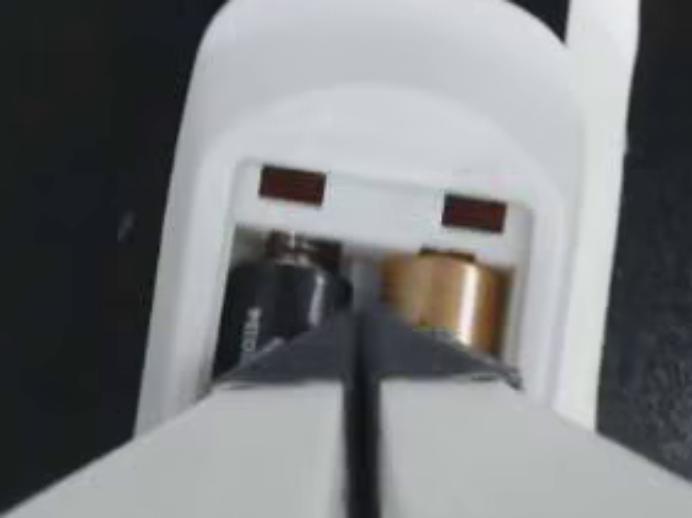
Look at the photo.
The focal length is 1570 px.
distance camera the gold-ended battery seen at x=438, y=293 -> Roughly 14.5 centimeters from the viewpoint.
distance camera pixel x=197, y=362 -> Roughly 14.6 centimeters from the viewpoint.
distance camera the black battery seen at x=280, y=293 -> Roughly 14.4 centimeters from the viewpoint.
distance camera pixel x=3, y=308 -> Roughly 18.7 centimeters from the viewpoint.
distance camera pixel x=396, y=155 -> Roughly 14.8 centimeters from the viewpoint.
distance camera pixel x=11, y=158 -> Roughly 19.0 centimeters from the viewpoint.
